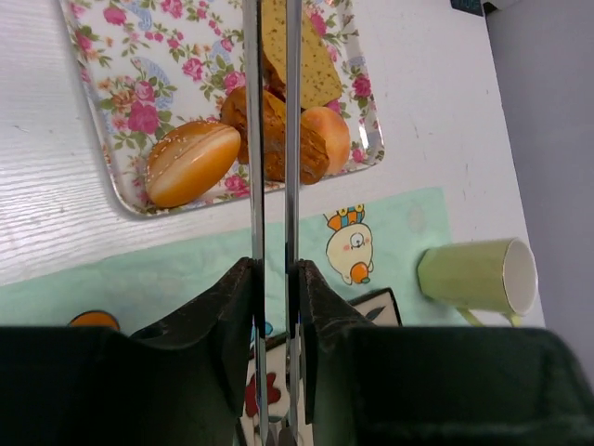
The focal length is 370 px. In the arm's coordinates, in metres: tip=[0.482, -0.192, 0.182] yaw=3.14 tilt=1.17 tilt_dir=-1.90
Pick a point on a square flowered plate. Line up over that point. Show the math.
Square flowered plate: pixel (161, 60)
Where the gripper would land: (158, 277)
Offset right in the image ≈ -0.012 m
Offset up in the image ≈ 0.170 m
Image right, in the arm's axes = (cos(yaw), sin(yaw)) = (cos(3.14), sin(3.14)) = (-1.000, 0.002)
Image up, in the arm's axes = (-sin(yaw), cos(yaw)) = (-0.002, -1.000)
Move = offset right × image right + offset up × image up = -0.012 × (-1.000, 0.002) + 0.170 × (-0.002, -1.000) = (0.012, -0.170) m
Target = tip + move = (0.482, -0.192) + (0.012, -0.170) = (0.494, -0.362) m
Distance to move = √(0.012² + (-0.170)²) = 0.170 m
Lined up to begin with (within 0.02 m)? 0.170 ≥ 0.02, so no
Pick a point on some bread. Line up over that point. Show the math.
Bread: pixel (195, 155)
Where the gripper would land: (158, 277)
Offset right in the image ≈ 0.003 m
Offset up in the image ≈ 0.080 m
Image right, in the arm's axes = (cos(yaw), sin(yaw)) = (cos(3.14), sin(3.14)) = (-1.000, 0.002)
Image up, in the arm's axes = (-sin(yaw), cos(yaw)) = (-0.002, -1.000)
Move = offset right × image right + offset up × image up = 0.003 × (-1.000, 0.002) + 0.080 × (-0.002, -1.000) = (-0.003, -0.080) m
Target = tip + move = (0.482, -0.192) + (-0.003, -0.080) = (0.479, -0.272) m
Distance to move = √((-0.003)² + (-0.080)²) = 0.080 m
Lined up to begin with (within 0.02 m)? 0.080 ≥ 0.02, so no
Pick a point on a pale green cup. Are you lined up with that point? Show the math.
Pale green cup: pixel (489, 276)
Where the gripper would land: (158, 277)
Offset right in the image ≈ 0.304 m
Offset up in the image ≈ 0.003 m
Image right, in the arm's axes = (cos(yaw), sin(yaw)) = (cos(3.14), sin(3.14)) = (-1.000, 0.002)
Image up, in the arm's axes = (-sin(yaw), cos(yaw)) = (-0.002, -1.000)
Move = offset right × image right + offset up × image up = 0.304 × (-1.000, 0.002) + 0.003 × (-0.002, -1.000) = (-0.304, -0.002) m
Target = tip + move = (0.482, -0.192) + (-0.304, -0.002) = (0.178, -0.194) m
Distance to move = √((-0.304)² + (-0.002)²) = 0.304 m
Lined up (within 0.02 m)? 0.304 ≥ 0.02, so no
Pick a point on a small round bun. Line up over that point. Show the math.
Small round bun: pixel (322, 120)
Where the gripper would land: (158, 277)
Offset right in the image ≈ 0.126 m
Offset up in the image ≈ 0.144 m
Image right, in the arm's axes = (cos(yaw), sin(yaw)) = (cos(3.14), sin(3.14)) = (-1.000, 0.002)
Image up, in the arm's axes = (-sin(yaw), cos(yaw)) = (-0.002, -1.000)
Move = offset right × image right + offset up × image up = 0.126 × (-1.000, 0.002) + 0.144 × (-0.002, -1.000) = (-0.126, -0.144) m
Target = tip + move = (0.482, -0.192) + (-0.126, -0.144) = (0.356, -0.336) m
Distance to move = √((-0.126)² + (-0.144)²) = 0.191 m
Lined up to begin with (within 0.02 m)? 0.191 ≥ 0.02, so no
